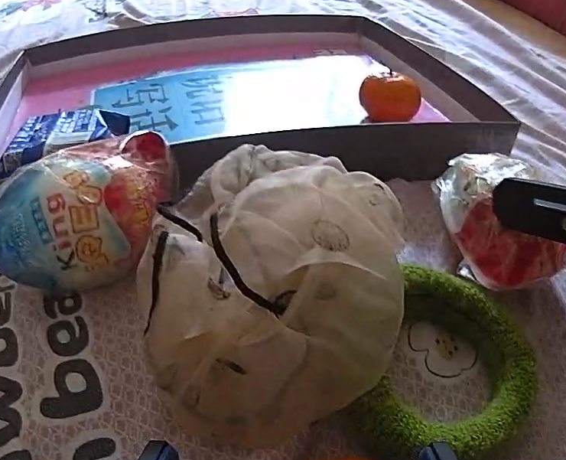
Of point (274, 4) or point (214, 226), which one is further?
point (274, 4)

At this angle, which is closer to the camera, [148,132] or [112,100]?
[148,132]

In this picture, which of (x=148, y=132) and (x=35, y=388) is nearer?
(x=35, y=388)

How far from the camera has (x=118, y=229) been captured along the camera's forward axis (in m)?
0.154

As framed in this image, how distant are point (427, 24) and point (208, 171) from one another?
0.457 m

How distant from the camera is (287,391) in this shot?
0.375ft

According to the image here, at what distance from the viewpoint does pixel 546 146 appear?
30.0 centimetres

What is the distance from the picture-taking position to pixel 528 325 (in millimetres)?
177

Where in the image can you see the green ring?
(465, 385)

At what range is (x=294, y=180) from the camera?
0.127 m

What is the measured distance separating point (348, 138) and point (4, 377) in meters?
0.177

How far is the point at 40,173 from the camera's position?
15.0cm

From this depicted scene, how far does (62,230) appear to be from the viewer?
0.144 meters

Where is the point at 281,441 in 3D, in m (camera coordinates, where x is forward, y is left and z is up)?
(0.127, 0.001, -0.061)

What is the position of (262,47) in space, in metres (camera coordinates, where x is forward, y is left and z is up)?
(0.396, 0.019, 0.163)

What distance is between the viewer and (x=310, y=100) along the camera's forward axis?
310 mm

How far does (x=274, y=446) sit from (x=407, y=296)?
7.2 centimetres

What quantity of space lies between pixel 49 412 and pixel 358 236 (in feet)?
0.368
